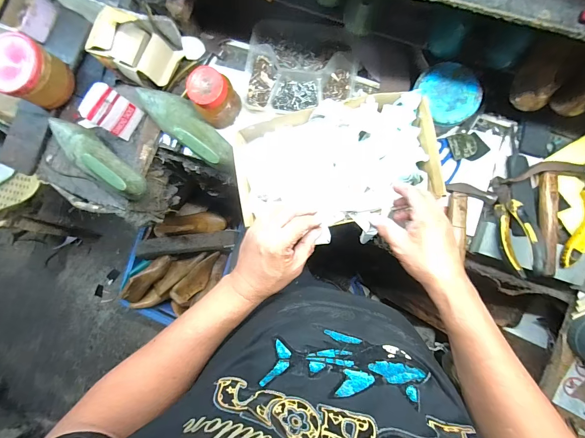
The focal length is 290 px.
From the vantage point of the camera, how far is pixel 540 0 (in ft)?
0.988

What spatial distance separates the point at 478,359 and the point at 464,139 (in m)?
0.394

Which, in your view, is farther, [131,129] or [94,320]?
[94,320]

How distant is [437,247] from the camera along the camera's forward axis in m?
0.365

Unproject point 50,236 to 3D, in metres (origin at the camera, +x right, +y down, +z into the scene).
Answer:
(-1.128, 0.082, 1.334)

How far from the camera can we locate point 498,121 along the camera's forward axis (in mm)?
570

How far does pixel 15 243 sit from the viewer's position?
1348 mm

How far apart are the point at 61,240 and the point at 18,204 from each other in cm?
48.1

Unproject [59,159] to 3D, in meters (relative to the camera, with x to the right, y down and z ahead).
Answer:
(-0.520, -0.133, 0.637)

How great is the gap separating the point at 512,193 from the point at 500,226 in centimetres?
7.9

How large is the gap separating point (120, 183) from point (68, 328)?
1.239 m

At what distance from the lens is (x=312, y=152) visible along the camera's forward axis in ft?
1.670

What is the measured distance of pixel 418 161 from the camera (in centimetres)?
49.5

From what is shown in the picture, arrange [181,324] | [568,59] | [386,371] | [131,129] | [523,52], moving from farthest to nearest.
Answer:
[131,129]
[523,52]
[568,59]
[181,324]
[386,371]

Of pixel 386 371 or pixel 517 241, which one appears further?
pixel 517 241

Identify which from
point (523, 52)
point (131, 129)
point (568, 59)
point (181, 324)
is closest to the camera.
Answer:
point (181, 324)

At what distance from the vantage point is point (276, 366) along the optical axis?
26.8cm

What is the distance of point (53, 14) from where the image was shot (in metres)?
0.625

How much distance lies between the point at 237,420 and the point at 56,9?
34.65 inches

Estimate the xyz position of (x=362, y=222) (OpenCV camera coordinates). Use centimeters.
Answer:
(11.1, 0.5, 47.0)

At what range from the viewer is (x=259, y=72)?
58.2 cm

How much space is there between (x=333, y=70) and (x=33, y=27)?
2.117ft

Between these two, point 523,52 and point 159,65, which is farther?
point 159,65
